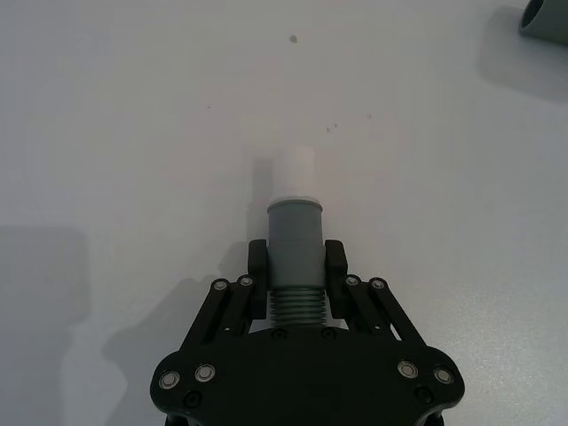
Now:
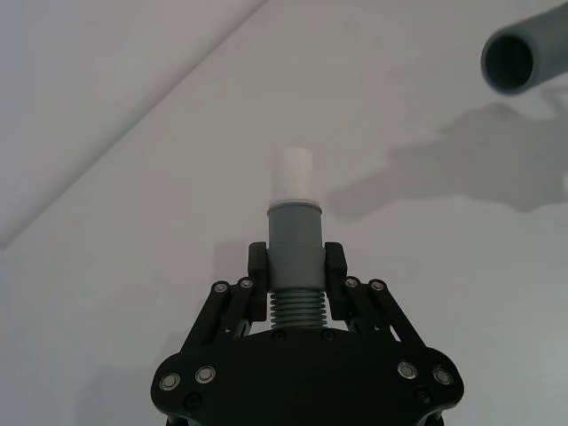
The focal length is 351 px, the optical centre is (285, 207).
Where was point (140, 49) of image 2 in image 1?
out of view
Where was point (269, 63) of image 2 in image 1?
out of view
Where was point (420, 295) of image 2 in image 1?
[411, 258]
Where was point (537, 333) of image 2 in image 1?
[542, 345]
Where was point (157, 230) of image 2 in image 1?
[76, 63]
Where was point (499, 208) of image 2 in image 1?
[540, 181]
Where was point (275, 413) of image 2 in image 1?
on the gripper
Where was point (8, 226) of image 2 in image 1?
out of view
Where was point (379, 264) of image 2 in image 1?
[370, 202]
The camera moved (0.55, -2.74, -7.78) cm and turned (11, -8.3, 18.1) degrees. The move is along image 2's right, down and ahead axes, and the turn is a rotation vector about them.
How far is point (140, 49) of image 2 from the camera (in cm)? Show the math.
In image 1: out of view, so can't triangulate
Depth by eye: about 32.8 cm
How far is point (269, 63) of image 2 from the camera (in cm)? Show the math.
In image 1: out of view, so can't triangulate
Depth by eye: about 38.8 cm
